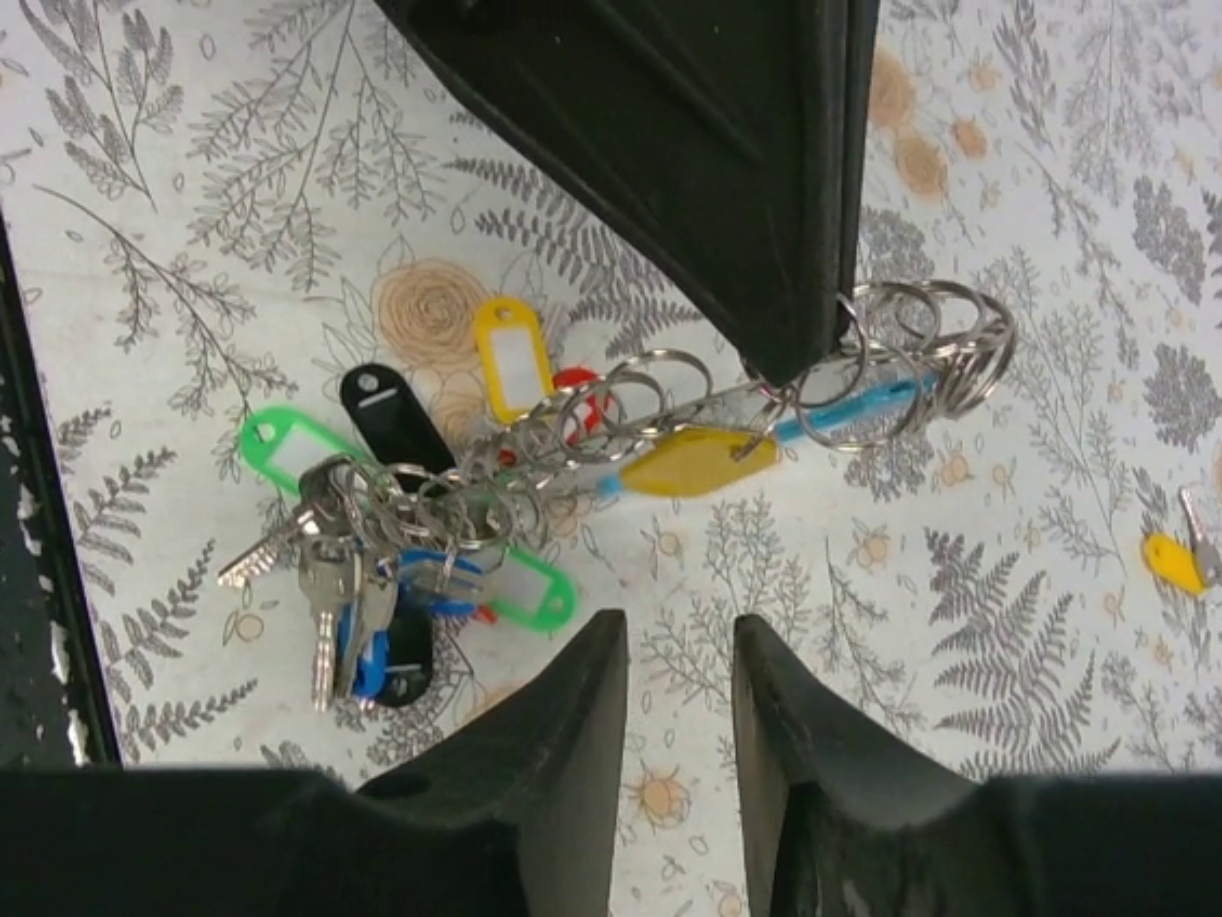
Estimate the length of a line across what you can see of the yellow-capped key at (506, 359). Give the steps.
Real span ≈ 2.2 cm
Endpoints: (483, 365), (543, 350)
Apparent span = √((543 - 483)² + (365 - 350)²) = 62 px
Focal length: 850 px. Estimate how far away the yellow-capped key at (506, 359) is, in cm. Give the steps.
Depth = focal length × real span / apparent span = 850 × 2.2 / 62 = 30.2 cm
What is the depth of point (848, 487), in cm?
34.4
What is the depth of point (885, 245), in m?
0.369
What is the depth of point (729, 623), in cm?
31.4
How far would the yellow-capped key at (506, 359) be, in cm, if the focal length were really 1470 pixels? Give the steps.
Depth = focal length × real span / apparent span = 1470 × 2.2 / 62 = 52.2 cm
